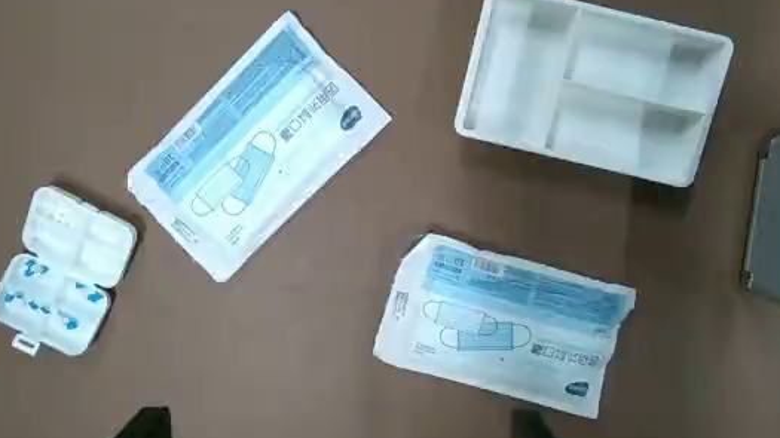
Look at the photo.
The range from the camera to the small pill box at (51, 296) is 60.2 cm.
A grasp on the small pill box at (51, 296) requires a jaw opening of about 11.0 cm.
